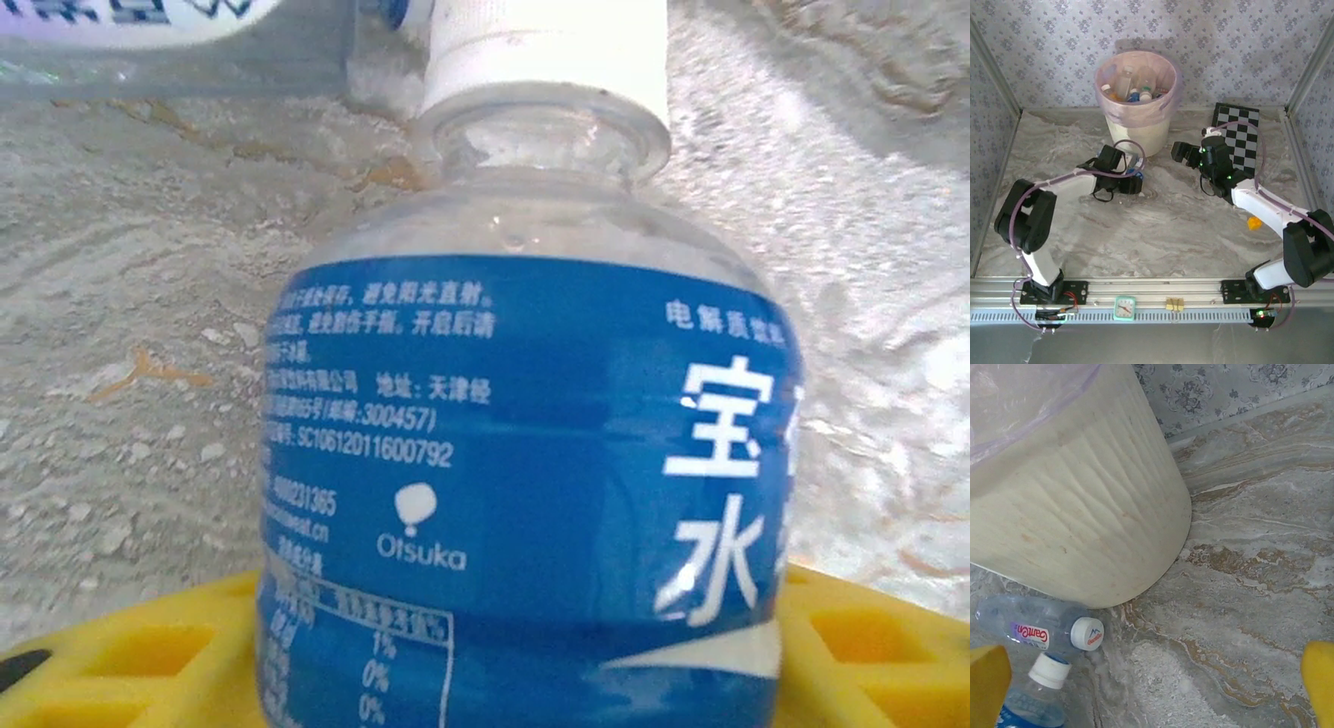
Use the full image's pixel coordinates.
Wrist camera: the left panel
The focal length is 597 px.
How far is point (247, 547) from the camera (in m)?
0.12
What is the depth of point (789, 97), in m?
0.16
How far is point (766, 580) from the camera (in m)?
0.06
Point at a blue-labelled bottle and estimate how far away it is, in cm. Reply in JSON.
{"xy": [531, 456], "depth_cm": 5.4}
